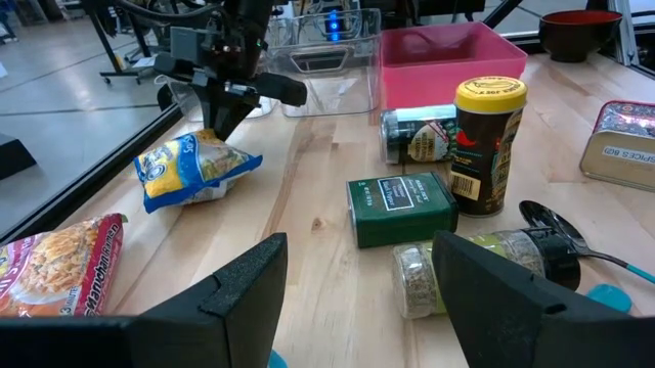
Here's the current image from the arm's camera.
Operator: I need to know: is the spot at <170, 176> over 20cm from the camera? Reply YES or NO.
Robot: YES
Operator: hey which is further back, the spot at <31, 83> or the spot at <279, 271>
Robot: spot at <31, 83>
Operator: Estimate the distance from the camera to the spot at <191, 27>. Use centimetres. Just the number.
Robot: 35.1
